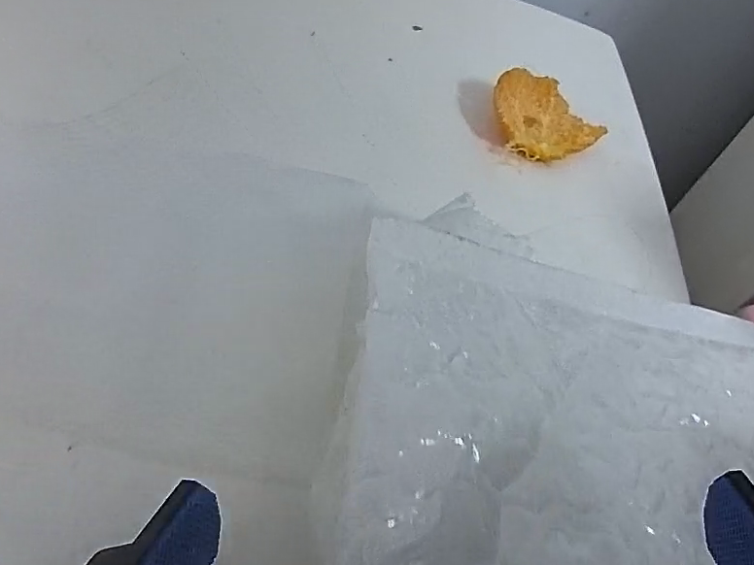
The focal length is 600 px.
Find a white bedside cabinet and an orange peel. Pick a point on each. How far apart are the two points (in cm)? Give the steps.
White bedside cabinet: at (101, 33), depth ≈ 18.6 cm
Orange peel: at (539, 119), depth ≈ 21.9 cm
Gap in the image plane ≈ 17.6 cm
Depth gap = 21.9 - 18.6 = 3.3 cm
Straight-line distance = √(gap in the image plane² + depth gap²) = √(17.6² + 3.3²) = 17.9 cm
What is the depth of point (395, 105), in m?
0.21
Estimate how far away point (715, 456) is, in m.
0.15
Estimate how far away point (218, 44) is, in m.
0.20
